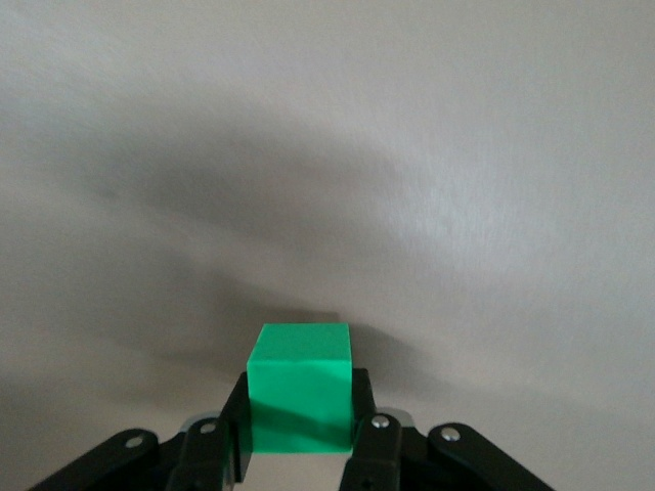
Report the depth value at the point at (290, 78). Around 15.7 cm.
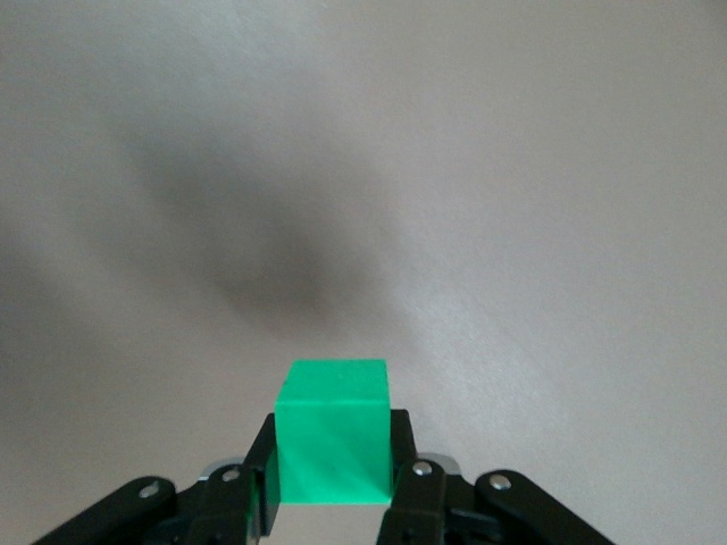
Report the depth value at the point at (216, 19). Around 23.7 cm.
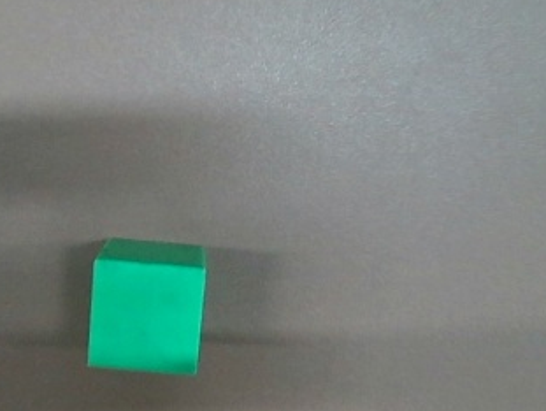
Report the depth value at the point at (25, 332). Around 24.0 cm.
